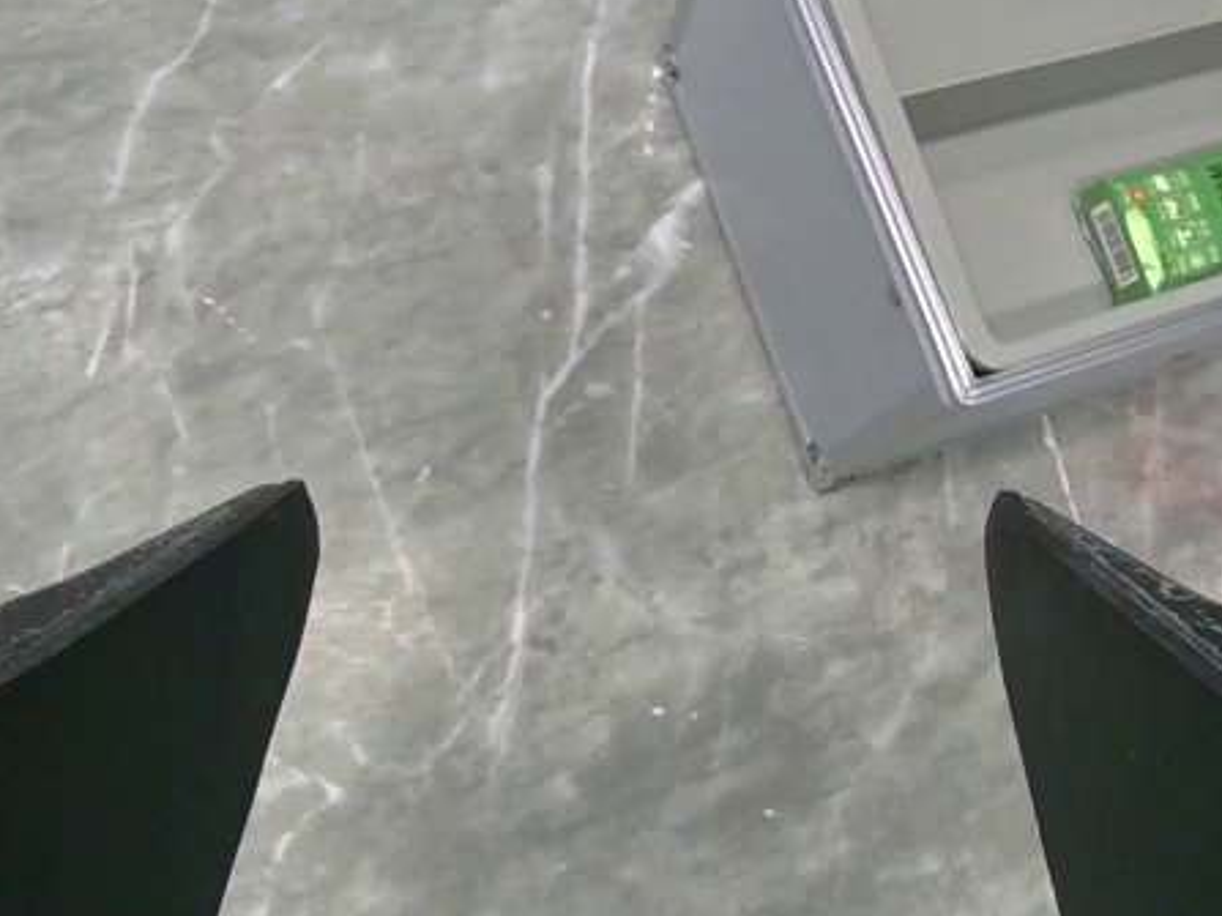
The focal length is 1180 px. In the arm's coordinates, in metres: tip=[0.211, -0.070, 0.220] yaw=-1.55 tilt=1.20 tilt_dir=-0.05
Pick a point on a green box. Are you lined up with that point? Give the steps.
Green box: at (1193, 220)
Spot straight below the gripper: (535, 647)
Offset right in the picture: about 0.159 m
Offset up in the picture: about 0.107 m
Picture right, in the arm's axes = (cos(yaw), sin(yaw)) = (cos(-1.55), sin(-1.55)) = (0.021, -1.000)
Picture up, in the arm's axes = (-sin(yaw), cos(yaw)) = (1.000, 0.021)
Move = offset right * picture right + offset up * picture up = 0.159 * (0.021, -1.000) + 0.107 * (1.000, 0.021) = (0.110, -0.157) m
Target = tip + move = (0.211, -0.070) + (0.110, -0.157) = (0.321, -0.227) m
Length of the move = sqrt(0.110^2 + (-0.157)^2) = 0.192 m
Lined up (within 0.02 m)? 0.192 >= 0.02, so no
